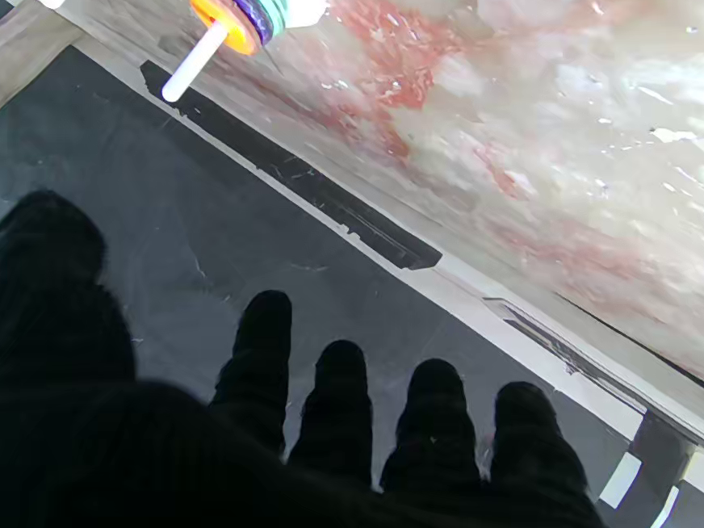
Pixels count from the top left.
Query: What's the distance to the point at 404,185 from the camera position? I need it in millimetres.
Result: 472 mm.
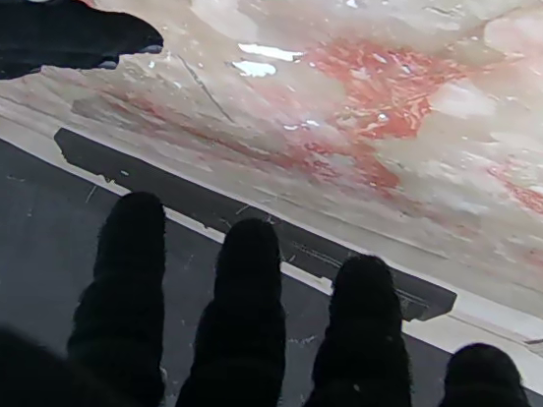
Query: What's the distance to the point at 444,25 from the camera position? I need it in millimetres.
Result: 226 mm.
